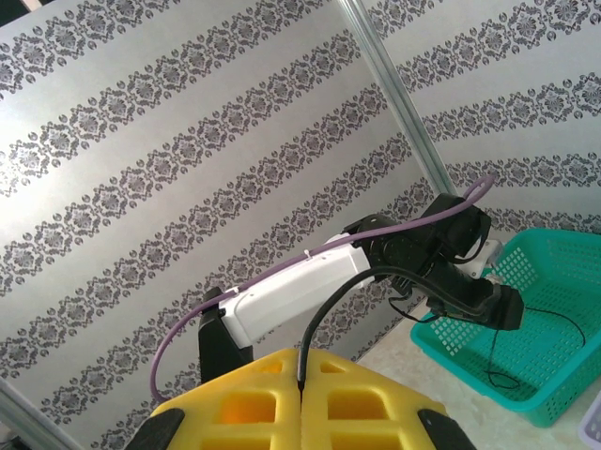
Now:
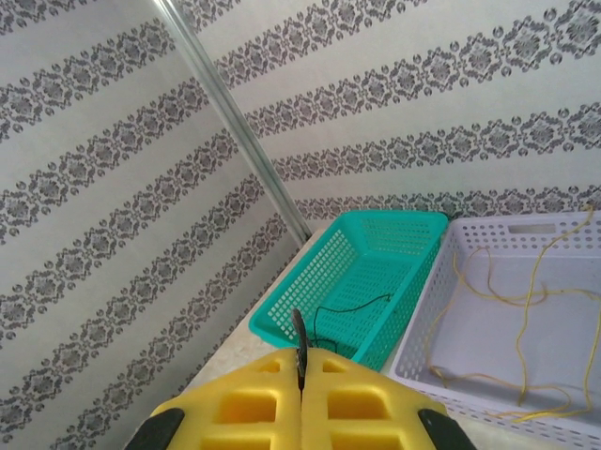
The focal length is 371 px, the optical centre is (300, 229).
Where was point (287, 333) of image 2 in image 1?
[449, 349]
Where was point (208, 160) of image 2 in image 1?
[381, 164]
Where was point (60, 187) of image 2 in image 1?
[257, 186]
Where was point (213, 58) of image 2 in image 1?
[396, 63]
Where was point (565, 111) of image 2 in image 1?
out of view
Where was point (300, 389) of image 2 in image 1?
on the gripper
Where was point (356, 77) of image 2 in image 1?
[566, 81]
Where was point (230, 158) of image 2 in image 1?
[403, 162]
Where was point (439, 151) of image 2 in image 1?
out of view
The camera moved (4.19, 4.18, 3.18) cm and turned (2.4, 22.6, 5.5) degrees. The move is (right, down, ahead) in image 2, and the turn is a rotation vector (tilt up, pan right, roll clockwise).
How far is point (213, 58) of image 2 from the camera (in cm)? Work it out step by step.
In image 1: (396, 63)
Lens distortion: small
Corrected for the turn = (396, 63) rotated by (-2.4, -22.6, -5.5) degrees = (232, 82)
Parallax in y = 82 - 58 = 24 px
Pixels from centre = 82 - 229 = -147 px
Depth = (focal length × move down - pixels from centre × move ahead) / parallax = (371 × 4.18 - (-147) × 3.18) / 24 = (1550.78 - (-467.46)) / 24 = 2018.24 / 24 = 84.1 cm
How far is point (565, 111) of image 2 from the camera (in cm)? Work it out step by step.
In image 1: out of view, so can't triangulate
Depth ≈ 51.1 cm
